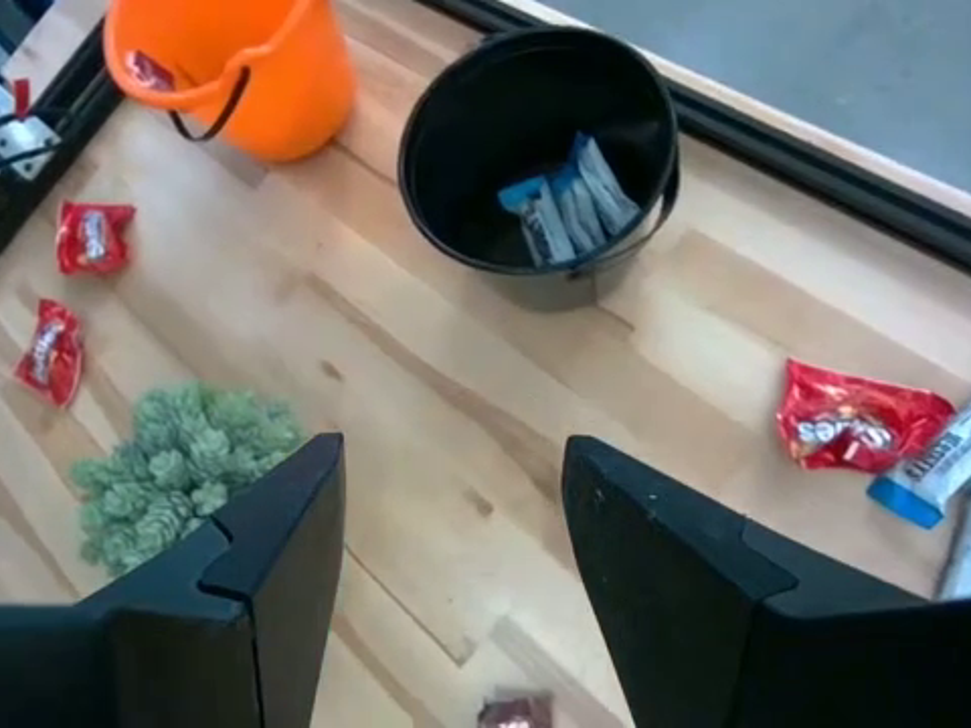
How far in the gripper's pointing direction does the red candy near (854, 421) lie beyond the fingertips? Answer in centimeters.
22.0 cm

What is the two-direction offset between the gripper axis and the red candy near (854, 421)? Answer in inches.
8.9 in to the right / 3.9 in down

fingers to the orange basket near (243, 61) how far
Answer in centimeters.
36.4 cm

